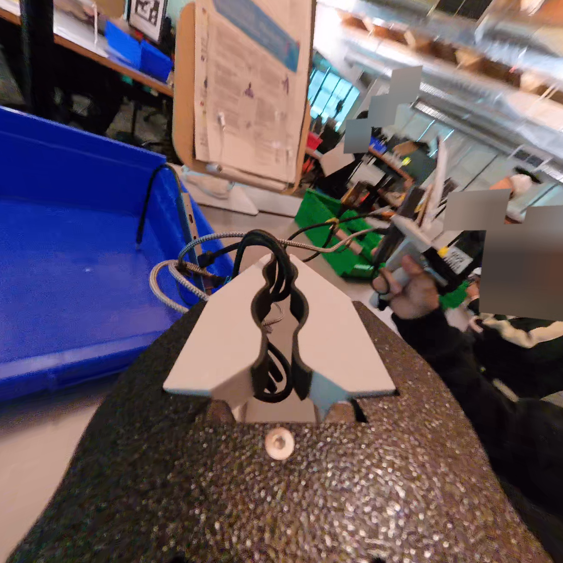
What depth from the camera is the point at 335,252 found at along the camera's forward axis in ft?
2.05

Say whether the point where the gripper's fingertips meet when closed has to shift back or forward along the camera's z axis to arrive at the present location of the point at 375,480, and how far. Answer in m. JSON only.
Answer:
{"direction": "back", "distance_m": 0.108}

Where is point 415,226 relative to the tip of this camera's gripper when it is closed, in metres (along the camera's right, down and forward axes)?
(0.169, -0.055, 0.145)

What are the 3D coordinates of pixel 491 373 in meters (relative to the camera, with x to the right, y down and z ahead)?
(0.875, 0.382, 0.982)

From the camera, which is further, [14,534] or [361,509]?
[14,534]

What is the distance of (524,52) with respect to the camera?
2.61 metres

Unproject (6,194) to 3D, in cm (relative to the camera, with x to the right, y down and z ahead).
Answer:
(-33.8, -10.7, 29.0)

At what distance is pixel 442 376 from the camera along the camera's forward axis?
0.38 metres

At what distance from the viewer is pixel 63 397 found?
18.9 centimetres

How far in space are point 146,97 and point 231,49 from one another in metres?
1.42

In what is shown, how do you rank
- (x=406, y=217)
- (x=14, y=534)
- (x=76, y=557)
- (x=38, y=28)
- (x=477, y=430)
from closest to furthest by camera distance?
(x=76, y=557) < (x=14, y=534) < (x=406, y=217) < (x=477, y=430) < (x=38, y=28)

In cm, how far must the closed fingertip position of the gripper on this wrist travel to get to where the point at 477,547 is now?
13.2

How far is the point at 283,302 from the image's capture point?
16.68 inches

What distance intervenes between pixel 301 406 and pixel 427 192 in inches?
50.70

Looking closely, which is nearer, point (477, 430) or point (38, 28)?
point (477, 430)

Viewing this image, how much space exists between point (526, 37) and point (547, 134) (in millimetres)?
2722

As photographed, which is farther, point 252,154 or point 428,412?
point 252,154

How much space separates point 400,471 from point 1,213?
0.43m

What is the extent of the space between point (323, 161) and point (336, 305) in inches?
153.77

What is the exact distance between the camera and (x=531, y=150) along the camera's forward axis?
4.82m

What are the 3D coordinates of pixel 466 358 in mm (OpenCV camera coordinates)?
(294, 122, 375)

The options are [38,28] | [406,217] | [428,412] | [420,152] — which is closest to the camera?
[428,412]

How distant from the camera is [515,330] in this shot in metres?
0.87

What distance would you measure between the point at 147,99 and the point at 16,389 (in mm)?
1830

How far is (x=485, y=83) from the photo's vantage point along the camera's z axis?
172.75 inches

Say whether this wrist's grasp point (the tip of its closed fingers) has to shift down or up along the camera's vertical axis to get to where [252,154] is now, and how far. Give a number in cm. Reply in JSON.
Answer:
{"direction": "up", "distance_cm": 25.4}

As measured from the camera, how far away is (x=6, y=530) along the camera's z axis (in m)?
0.14
